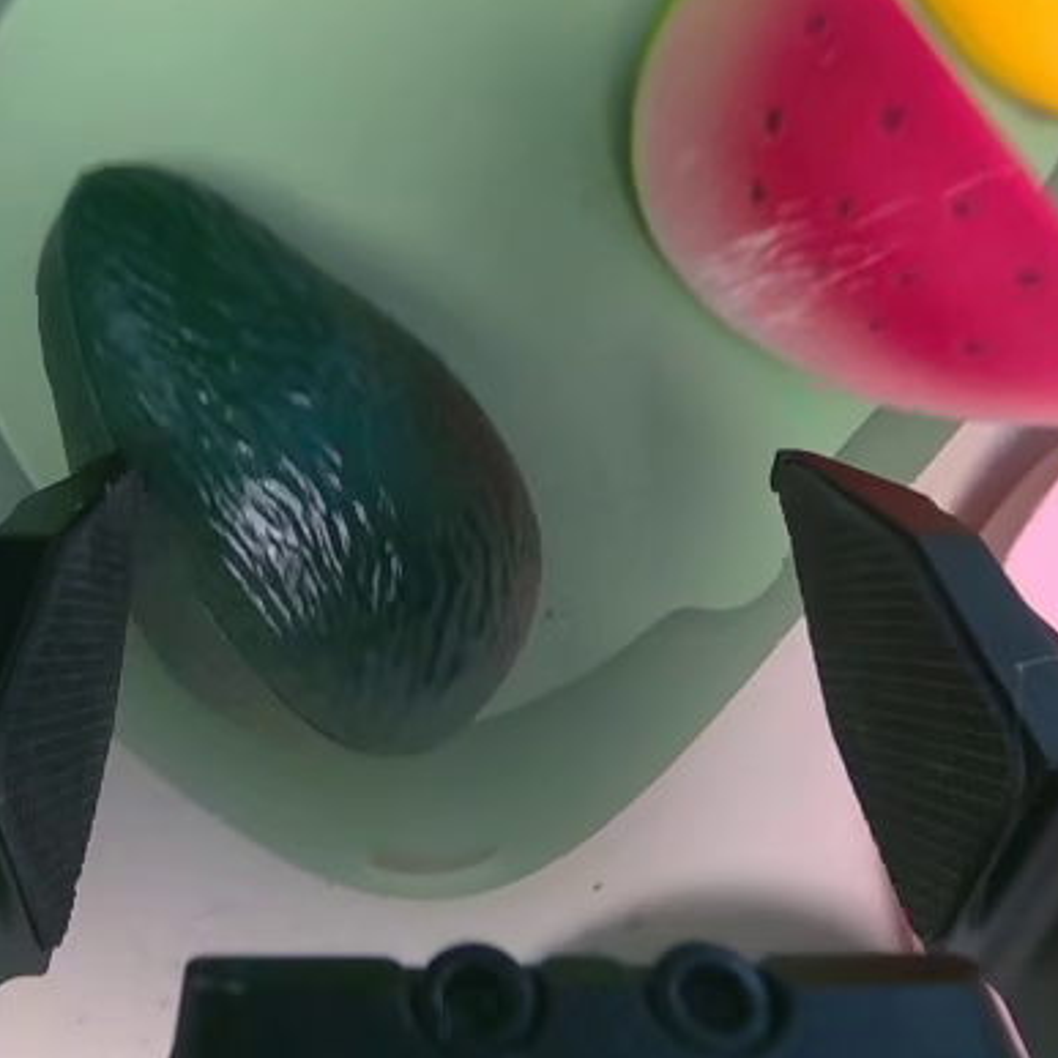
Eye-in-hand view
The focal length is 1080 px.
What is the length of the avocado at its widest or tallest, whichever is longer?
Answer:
9.4 cm.
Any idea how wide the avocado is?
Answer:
4.3 cm.
